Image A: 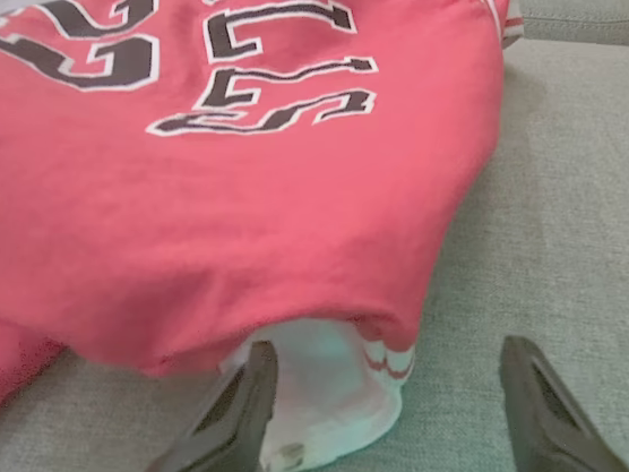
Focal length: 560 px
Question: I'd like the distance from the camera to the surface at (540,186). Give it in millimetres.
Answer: 214 mm.

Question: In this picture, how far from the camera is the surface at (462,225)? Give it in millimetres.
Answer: 196 mm.

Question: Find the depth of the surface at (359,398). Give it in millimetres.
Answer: 135 mm.

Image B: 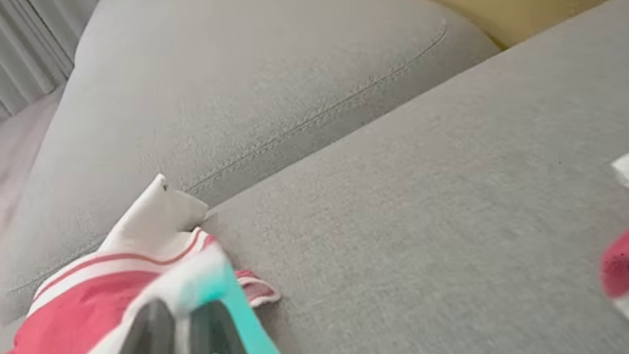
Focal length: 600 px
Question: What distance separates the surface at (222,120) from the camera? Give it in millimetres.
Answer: 590 mm.

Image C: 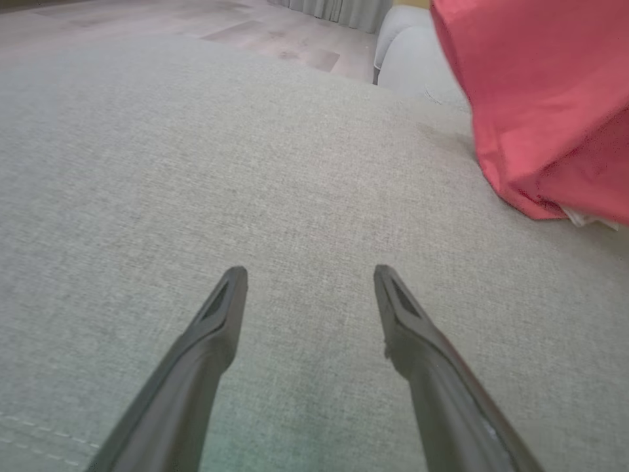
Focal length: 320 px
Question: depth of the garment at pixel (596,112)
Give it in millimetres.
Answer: 195 mm.

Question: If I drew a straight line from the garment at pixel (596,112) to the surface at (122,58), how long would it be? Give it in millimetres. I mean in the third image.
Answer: 379 mm.

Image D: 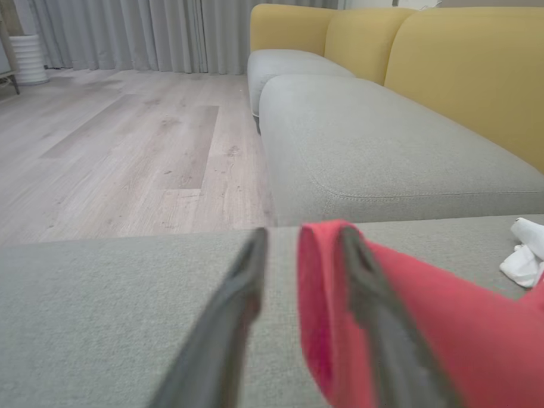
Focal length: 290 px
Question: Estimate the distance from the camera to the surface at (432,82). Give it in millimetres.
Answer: 1048 mm.

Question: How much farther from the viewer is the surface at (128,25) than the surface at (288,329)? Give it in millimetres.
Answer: 2816 mm.

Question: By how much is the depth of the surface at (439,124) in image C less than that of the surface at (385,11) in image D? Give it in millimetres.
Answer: 1177 mm.

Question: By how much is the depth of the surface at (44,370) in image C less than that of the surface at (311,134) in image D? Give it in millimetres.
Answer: 577 mm.

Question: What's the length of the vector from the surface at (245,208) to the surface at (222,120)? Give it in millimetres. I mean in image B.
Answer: 225 mm.

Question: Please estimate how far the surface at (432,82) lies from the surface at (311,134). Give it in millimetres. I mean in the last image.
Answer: 695 mm.

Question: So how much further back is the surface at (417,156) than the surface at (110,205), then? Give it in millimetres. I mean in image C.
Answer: 95 mm.

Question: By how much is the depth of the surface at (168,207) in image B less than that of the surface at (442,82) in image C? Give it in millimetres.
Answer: 310 mm.

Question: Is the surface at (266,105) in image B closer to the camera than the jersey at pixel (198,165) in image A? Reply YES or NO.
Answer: NO.

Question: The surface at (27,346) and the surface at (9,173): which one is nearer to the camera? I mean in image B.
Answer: The surface at (27,346).

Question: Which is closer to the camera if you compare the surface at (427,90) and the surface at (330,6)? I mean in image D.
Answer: The surface at (427,90).

